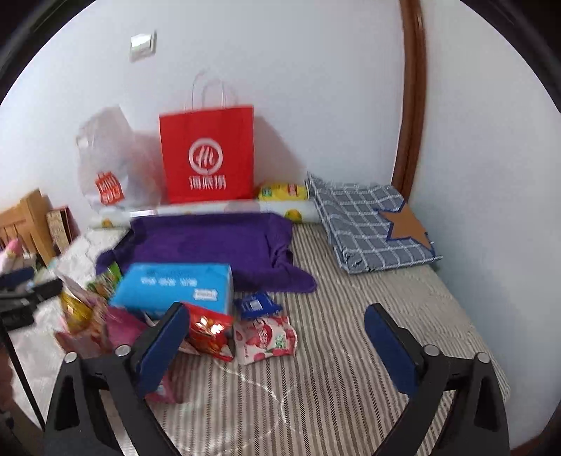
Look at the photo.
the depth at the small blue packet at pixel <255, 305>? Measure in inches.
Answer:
10.8
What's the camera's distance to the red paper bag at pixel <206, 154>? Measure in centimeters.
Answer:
45.5
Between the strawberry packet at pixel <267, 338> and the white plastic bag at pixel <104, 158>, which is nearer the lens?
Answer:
strawberry packet
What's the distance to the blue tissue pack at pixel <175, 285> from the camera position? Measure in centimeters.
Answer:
23.5
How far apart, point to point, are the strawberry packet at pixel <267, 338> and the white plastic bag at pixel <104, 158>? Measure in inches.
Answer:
21.2
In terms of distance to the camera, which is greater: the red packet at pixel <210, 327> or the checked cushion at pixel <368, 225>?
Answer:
checked cushion
